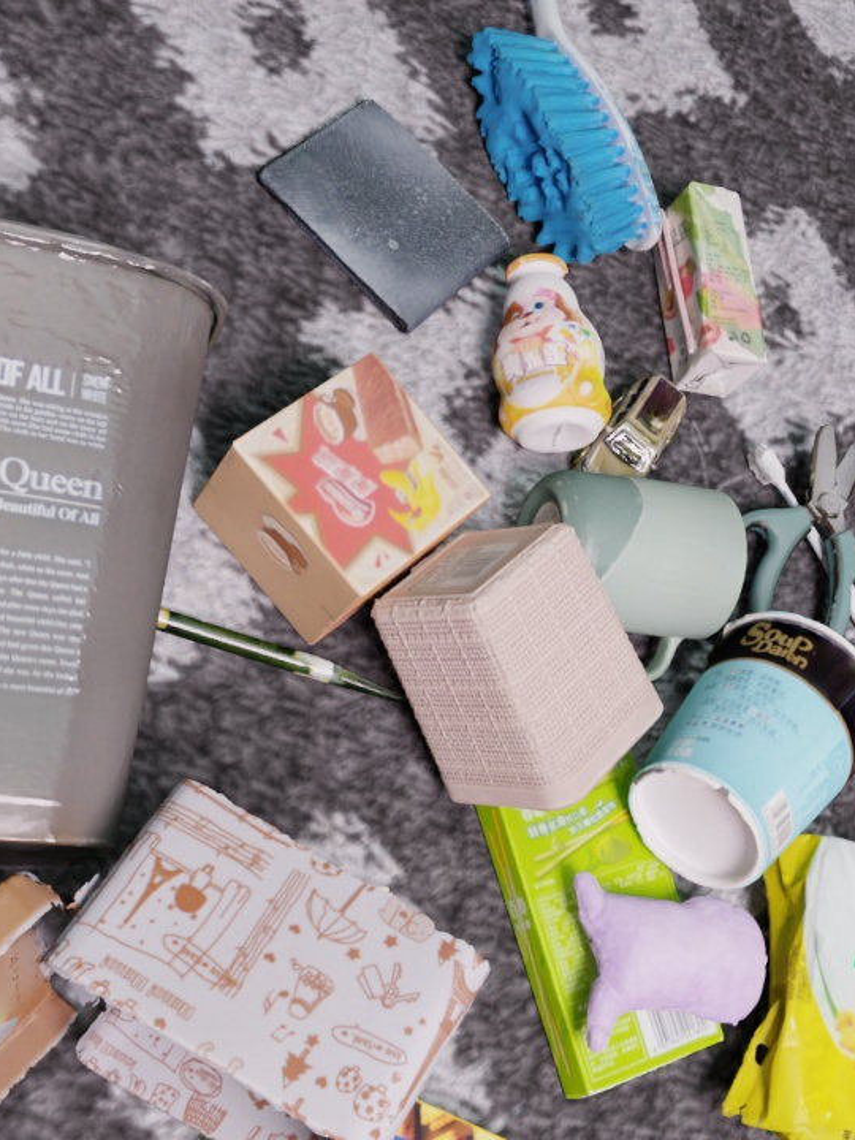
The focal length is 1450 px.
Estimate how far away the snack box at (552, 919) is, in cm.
73.4
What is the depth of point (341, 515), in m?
0.67
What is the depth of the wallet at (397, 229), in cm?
82.4
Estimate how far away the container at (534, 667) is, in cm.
70.0
